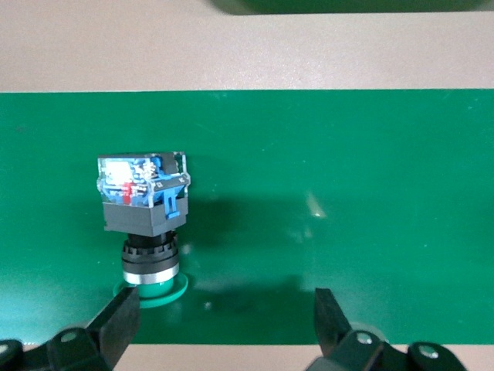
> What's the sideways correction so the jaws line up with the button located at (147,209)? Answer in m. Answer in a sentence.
The horizontal offset in the image from the tool tip to the button located at (147,209) is 0.04 metres to the left.
